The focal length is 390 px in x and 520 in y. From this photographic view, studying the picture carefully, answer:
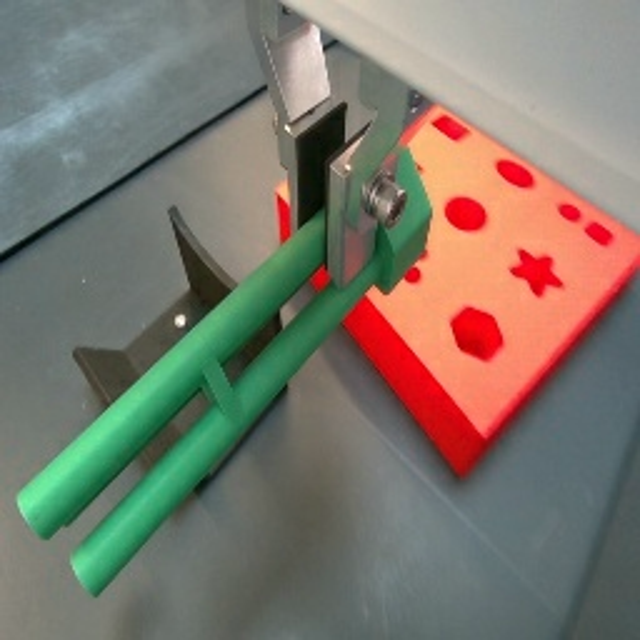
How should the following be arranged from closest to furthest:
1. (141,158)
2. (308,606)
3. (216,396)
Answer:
(216,396), (308,606), (141,158)

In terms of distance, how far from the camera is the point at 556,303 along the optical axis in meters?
0.277

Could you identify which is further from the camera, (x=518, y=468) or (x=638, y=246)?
(x=638, y=246)

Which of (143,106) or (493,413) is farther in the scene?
(143,106)

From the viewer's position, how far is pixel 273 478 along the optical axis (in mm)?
272

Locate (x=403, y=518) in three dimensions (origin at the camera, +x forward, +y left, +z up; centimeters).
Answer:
(25.7, -6.0, -9.9)

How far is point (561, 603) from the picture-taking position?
0.757 ft

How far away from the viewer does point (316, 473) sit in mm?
273

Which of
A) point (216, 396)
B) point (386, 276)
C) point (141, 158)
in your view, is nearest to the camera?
point (216, 396)

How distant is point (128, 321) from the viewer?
344mm

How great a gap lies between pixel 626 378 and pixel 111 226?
1.579 ft

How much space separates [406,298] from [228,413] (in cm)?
17.7

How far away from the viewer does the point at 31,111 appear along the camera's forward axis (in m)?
0.398

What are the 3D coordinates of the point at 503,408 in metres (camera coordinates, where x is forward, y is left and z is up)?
(0.238, -0.117, -0.041)

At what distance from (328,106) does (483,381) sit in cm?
17.4

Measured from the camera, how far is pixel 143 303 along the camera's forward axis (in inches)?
13.92

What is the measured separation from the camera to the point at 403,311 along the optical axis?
0.277 meters

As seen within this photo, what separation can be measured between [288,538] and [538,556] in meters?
0.158

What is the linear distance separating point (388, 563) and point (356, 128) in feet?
1.235

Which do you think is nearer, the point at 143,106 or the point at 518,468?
the point at 518,468

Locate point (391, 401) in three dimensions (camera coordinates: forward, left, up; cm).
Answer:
(30.0, -6.0, -4.7)

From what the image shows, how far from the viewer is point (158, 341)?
324 mm

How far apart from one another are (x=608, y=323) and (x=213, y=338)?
345 millimetres
